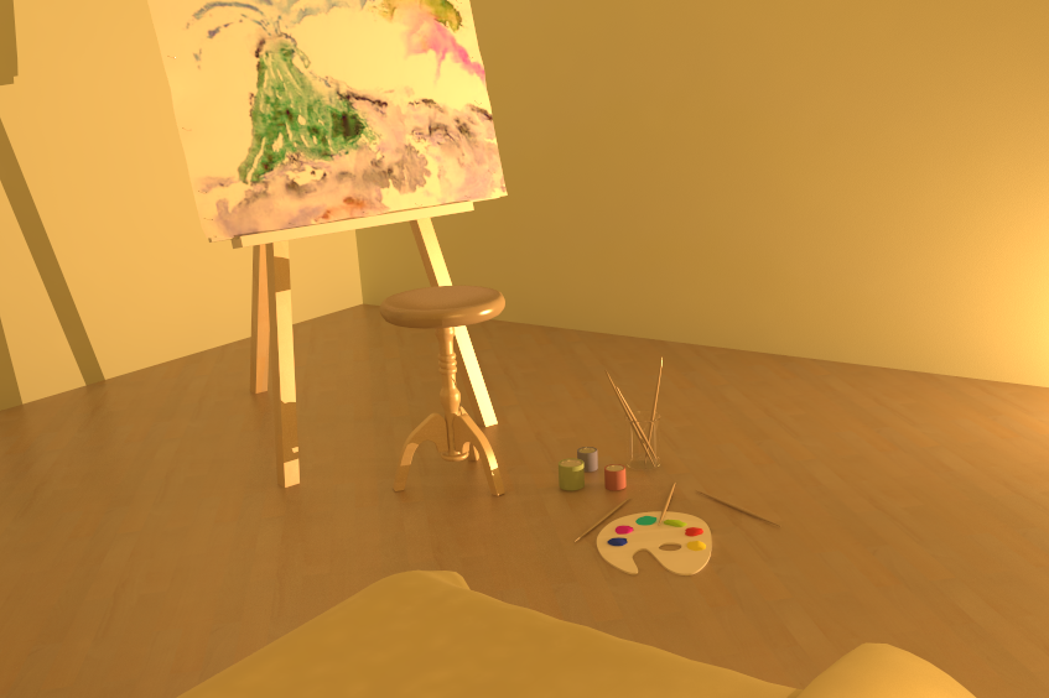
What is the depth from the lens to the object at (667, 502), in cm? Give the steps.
Edge pixels: (675, 483), (660, 523)
True size parallel to the image plane: about 11.7 cm
Size in pixels = sqrt((675 - 660)^2 + (523 - 483)^2) = 43 px
Focal length: about 1100 px
Depth = focal length * true size / size in pixels = 1100 * 11.7 / 43 = 299.3 cm
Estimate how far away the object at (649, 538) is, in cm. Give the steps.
Edge pixels: (596, 542), (712, 542)
True size parallel to the image plane: about 29.3 cm
Size in pixels = 712 - 596 = 116 px
Depth = focal length * true size / size in pixels = 1100 * 29.3 / 116 = 277.8 cm
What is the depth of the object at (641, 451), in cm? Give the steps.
Edge pixels: (647, 424), (650, 469)
True size parallel to the image plane: about 13.6 cm
Size in pixels = sqrt((650 - 647)^2 + (469 - 424)^2) = 45 px
Depth = focal length * true size / size in pixels = 1100 * 13.6 / 45 = 332.4 cm
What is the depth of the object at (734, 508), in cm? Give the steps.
Edge pixels: (696, 491), (779, 526)
True size parallel to the image plane: about 24.0 cm
Size in pixels = sqrt((779 - 696)^2 + (526 - 491)^2) = 90 px
Depth = focal length * true size / size in pixels = 1100 * 24.0 / 90 = 293.3 cm
